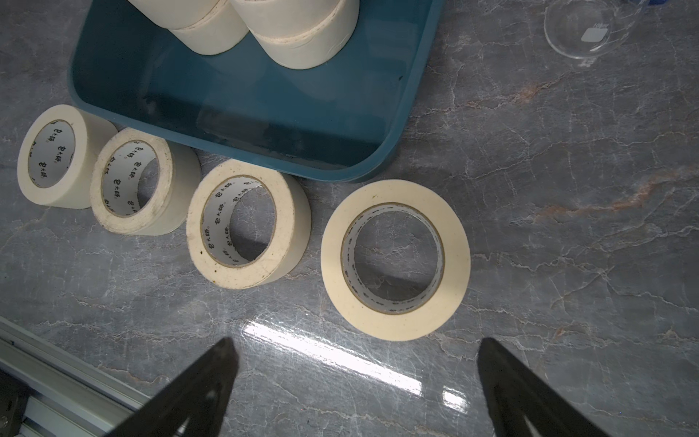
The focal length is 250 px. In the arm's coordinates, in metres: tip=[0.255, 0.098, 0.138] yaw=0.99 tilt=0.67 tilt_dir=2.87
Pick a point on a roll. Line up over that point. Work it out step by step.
Roll: at (394, 321)
Where the gripper would land: (386, 303)
Gap right in the image ≈ 0.007 m
Gap up in the image ≈ -0.009 m
Image right, in the arm's axes = (cos(yaw), sin(yaw)) = (cos(0.99), sin(0.99)) = (0.549, 0.836)
Image up, in the arm's axes = (-sin(yaw), cos(yaw)) = (-0.836, 0.549)
Move = gap right × image right + gap up × image up = 0.007 × (0.549, 0.836) + (-0.009) × (-0.836, 0.549) = (0.011, 0.001) m
New position = tip + move = (0.255, 0.098) + (0.011, 0.001) = (0.266, 0.099) m
Length of the move = √(0.011² + 0.001²) = 0.011 m
Lined up before moving (within 0.02 m)? 0.011 < 0.02, so yes
